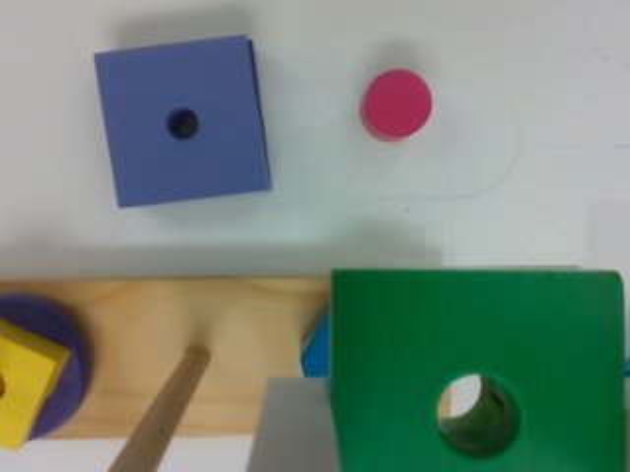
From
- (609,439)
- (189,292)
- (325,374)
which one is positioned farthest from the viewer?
(189,292)

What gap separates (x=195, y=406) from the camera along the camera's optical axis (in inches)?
13.09

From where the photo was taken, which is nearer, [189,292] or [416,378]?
[416,378]

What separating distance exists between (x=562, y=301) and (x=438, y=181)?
0.791ft

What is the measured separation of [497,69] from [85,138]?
23.3 cm

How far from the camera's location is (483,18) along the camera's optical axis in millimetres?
339

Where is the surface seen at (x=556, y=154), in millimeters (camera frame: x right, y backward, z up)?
(136, -345, 46)

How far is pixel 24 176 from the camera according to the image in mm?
338

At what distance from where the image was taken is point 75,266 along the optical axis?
343 millimetres

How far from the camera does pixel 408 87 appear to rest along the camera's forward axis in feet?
1.032

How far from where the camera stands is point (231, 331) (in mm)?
329

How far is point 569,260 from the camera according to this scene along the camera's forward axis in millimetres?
350

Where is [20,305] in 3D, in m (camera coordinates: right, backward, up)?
(-0.149, -0.308, -0.036)

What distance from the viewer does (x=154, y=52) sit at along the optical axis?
1.012ft

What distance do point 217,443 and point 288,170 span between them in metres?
0.163

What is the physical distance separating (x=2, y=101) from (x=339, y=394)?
0.304 m

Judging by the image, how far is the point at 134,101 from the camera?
12.21 inches

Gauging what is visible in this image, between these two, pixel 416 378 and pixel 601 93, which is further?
pixel 601 93

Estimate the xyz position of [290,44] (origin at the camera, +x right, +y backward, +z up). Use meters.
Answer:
(-0.014, -0.337, 0.106)

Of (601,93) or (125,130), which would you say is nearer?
(125,130)

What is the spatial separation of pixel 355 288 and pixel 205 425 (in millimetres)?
252

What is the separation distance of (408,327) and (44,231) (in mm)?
287

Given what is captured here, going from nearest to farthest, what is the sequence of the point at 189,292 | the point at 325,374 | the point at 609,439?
the point at 609,439
the point at 325,374
the point at 189,292
